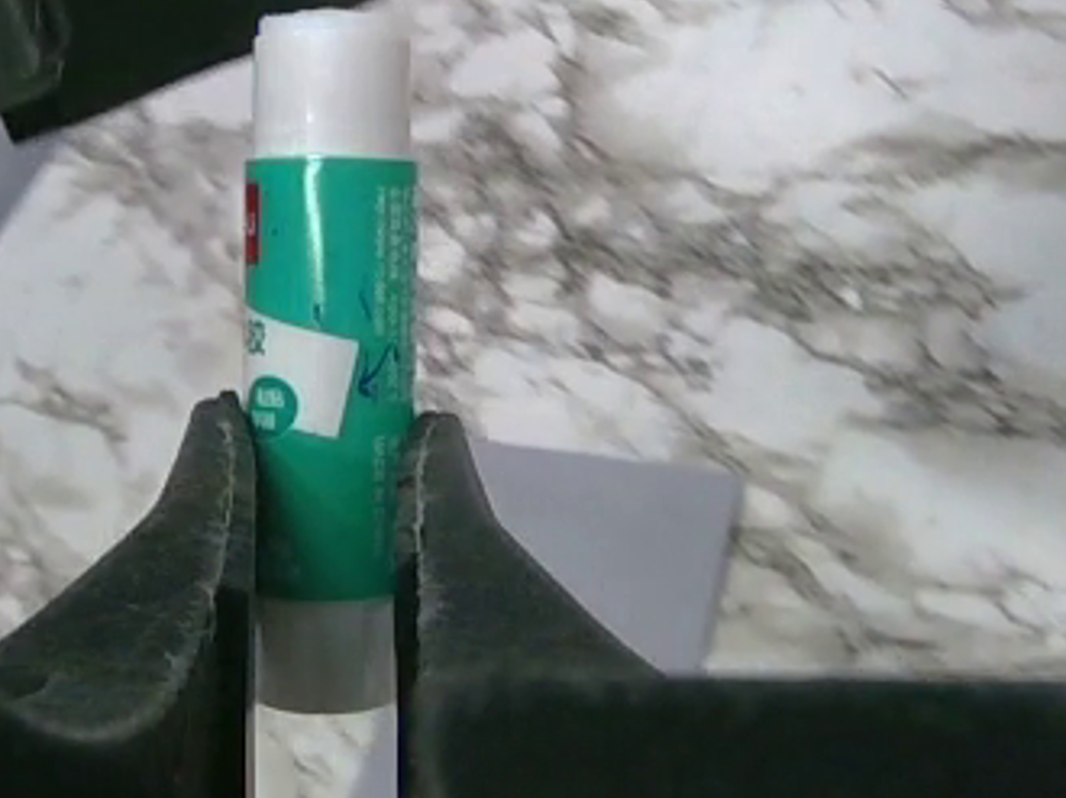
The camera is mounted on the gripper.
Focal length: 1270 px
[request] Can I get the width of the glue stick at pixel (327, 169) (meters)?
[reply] 0.017 meters
